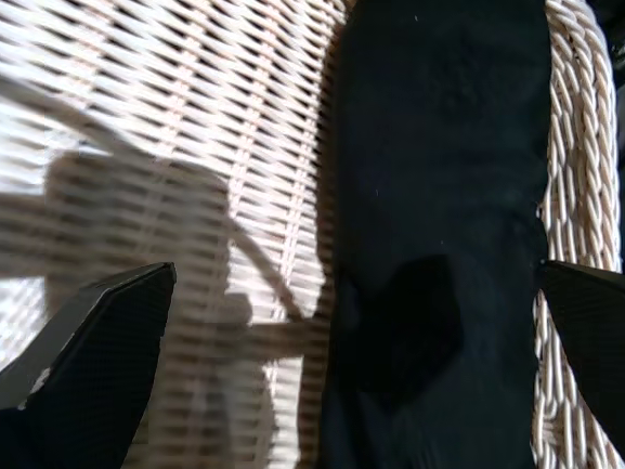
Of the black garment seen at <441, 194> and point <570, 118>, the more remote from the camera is point <570, 118>.
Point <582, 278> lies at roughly 4 in from the camera.
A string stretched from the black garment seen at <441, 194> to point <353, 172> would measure 1 in.
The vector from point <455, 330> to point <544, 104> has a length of 4 in.
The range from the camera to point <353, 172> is 6 in.
